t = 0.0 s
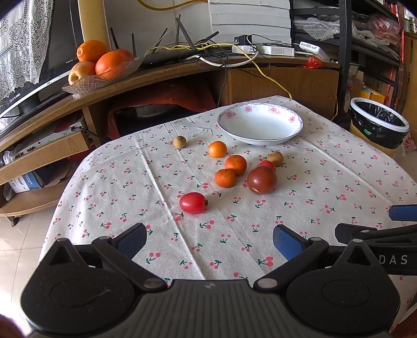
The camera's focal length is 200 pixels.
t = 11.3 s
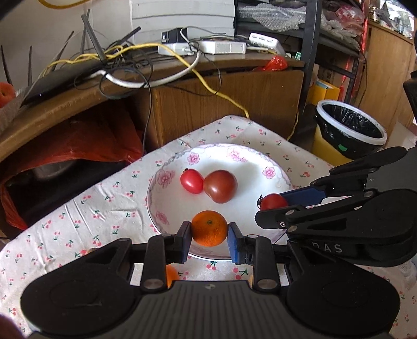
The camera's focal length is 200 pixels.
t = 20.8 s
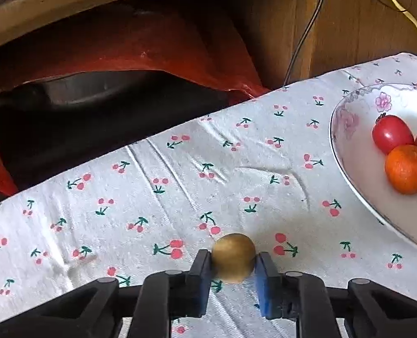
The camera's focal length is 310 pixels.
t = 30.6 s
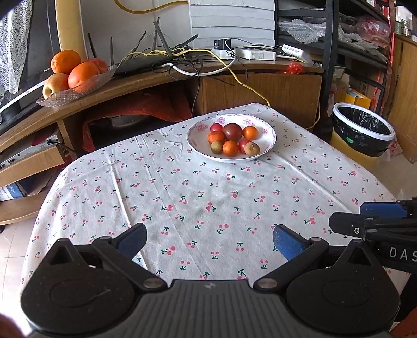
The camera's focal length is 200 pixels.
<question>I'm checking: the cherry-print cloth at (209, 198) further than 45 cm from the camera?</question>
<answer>Nope</answer>
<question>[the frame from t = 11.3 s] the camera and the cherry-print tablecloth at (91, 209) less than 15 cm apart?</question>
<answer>Nope</answer>
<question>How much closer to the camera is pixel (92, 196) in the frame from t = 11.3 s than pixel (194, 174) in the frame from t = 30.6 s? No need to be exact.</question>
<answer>9 cm</answer>
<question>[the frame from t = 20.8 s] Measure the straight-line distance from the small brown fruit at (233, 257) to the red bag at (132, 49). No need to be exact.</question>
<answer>21 cm</answer>
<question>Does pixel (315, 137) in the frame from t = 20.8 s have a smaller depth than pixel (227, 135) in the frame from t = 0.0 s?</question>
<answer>Yep</answer>
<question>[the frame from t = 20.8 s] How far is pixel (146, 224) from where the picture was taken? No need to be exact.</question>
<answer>18 cm</answer>
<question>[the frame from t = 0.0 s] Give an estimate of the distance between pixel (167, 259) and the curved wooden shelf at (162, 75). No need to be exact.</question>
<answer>40 cm</answer>
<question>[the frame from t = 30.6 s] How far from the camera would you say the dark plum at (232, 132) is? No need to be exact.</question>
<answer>36 cm</answer>
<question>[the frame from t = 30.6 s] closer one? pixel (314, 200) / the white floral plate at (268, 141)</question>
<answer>Pixel (314, 200)</answer>
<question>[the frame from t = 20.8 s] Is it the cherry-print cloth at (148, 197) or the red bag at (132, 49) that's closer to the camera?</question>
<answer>The cherry-print cloth</answer>
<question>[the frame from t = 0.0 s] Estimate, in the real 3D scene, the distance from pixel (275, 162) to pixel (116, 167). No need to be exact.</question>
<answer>28 cm</answer>
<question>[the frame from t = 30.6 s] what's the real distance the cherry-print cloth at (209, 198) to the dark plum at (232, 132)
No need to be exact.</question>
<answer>15 cm</answer>
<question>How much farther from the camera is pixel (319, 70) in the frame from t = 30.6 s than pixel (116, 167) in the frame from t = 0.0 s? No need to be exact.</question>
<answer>17 cm</answer>
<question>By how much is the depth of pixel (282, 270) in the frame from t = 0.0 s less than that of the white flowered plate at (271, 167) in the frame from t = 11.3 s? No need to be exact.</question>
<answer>19 cm</answer>
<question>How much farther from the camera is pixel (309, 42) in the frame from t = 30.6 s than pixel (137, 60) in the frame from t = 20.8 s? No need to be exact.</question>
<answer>23 cm</answer>
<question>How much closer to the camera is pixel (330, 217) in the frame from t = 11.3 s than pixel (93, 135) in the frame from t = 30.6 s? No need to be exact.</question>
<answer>37 cm</answer>
